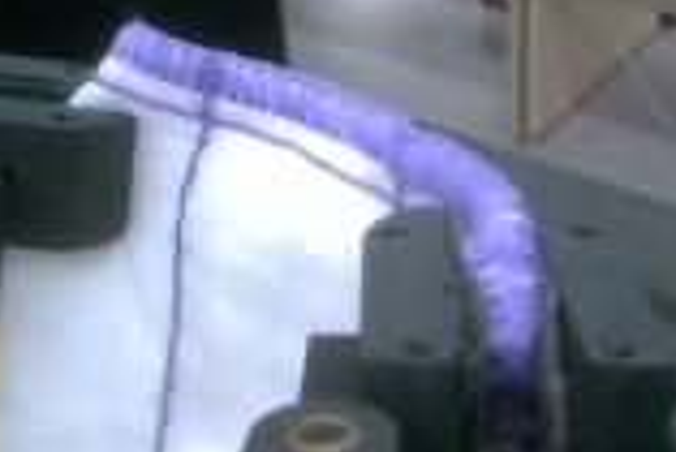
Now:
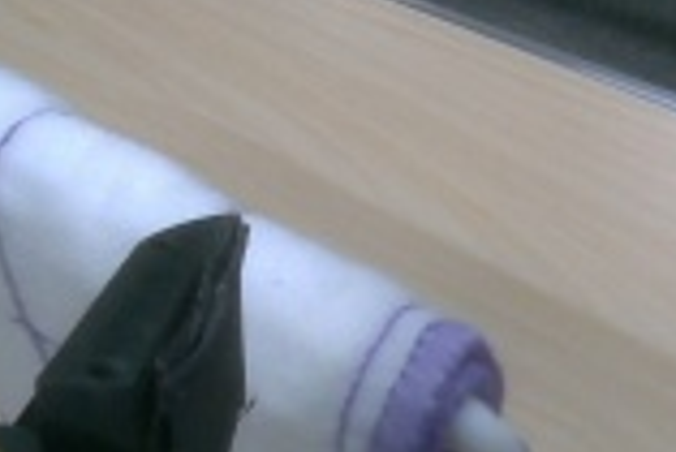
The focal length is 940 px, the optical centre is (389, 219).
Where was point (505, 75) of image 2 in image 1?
out of view
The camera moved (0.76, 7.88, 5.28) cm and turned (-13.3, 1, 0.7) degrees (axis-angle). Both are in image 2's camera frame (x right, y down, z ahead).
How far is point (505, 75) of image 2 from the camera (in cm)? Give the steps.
In image 1: out of view, so can't triangulate
Depth by eye ~ 45.2 cm
